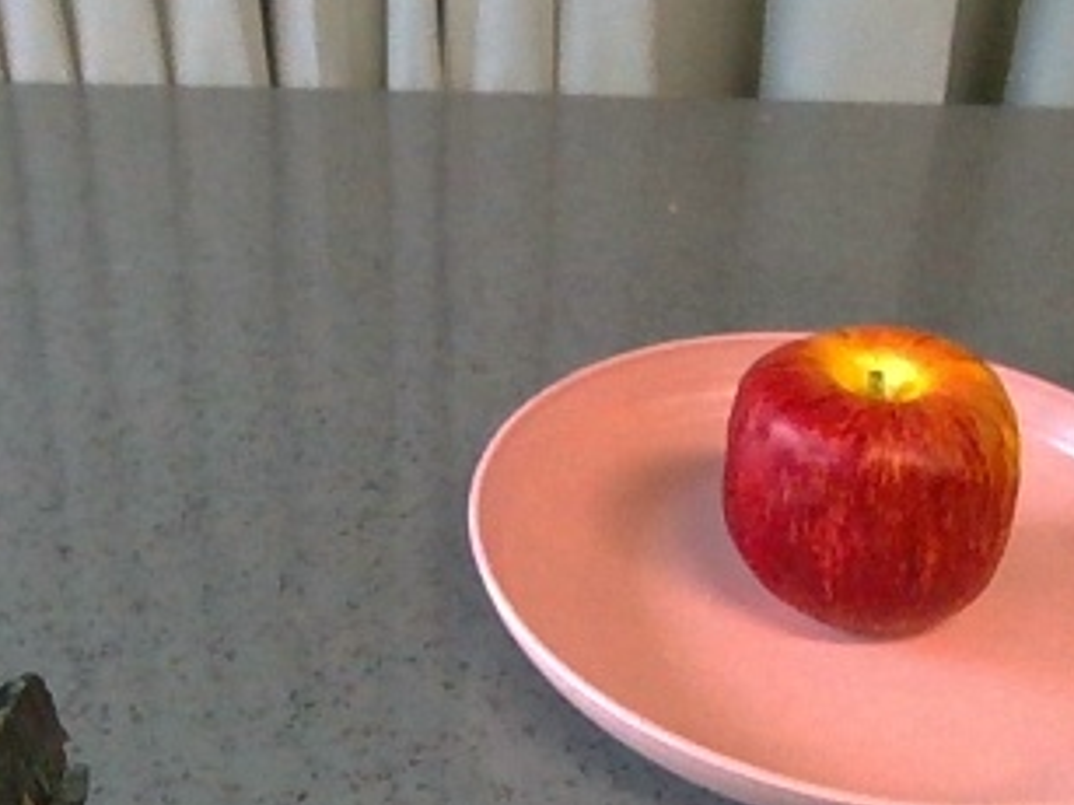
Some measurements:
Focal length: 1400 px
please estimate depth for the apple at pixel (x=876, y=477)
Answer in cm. 30.1 centimeters
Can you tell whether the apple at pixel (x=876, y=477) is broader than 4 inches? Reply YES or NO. NO
